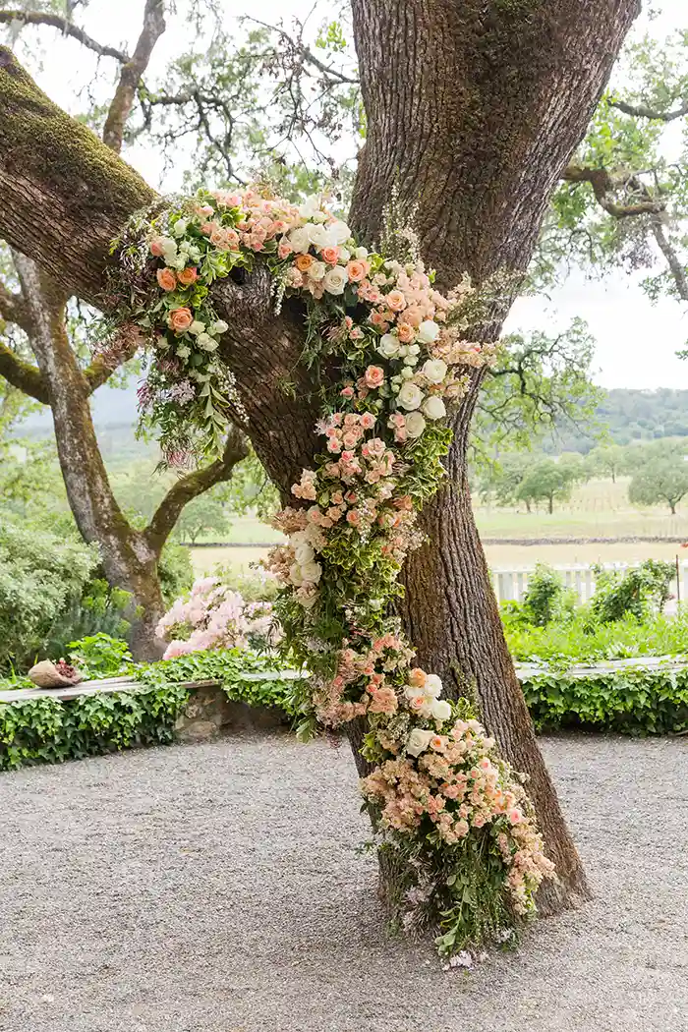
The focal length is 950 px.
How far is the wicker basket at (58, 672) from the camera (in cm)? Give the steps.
Opposite edges: (27, 675), (81, 675)
True size ≈ 27.6 cm
Size in pixels = 81 - 27 = 54 px
Depth = focal length · true size / size in pixels = 950 · 27.6 / 54 = 485.6 cm
